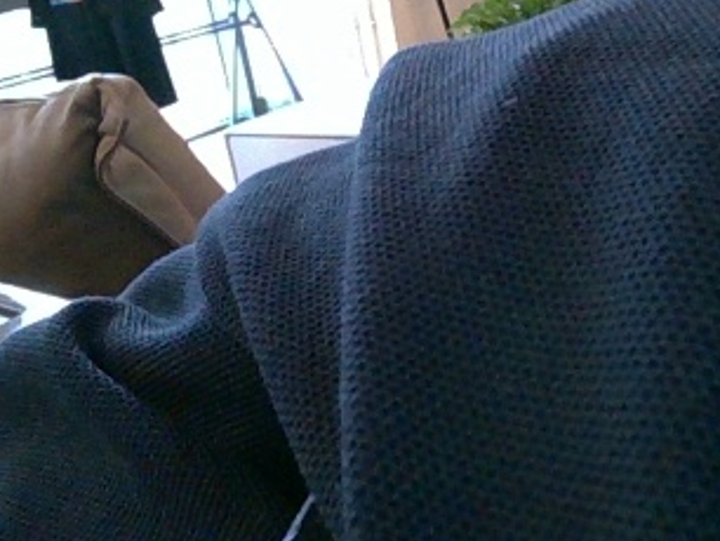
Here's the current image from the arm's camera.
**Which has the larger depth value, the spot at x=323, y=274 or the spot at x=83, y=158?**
spot at x=83, y=158

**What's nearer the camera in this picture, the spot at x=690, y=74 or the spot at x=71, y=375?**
spot at x=690, y=74

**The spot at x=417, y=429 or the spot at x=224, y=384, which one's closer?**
spot at x=417, y=429

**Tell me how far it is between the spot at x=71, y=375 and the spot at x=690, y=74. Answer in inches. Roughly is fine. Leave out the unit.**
3

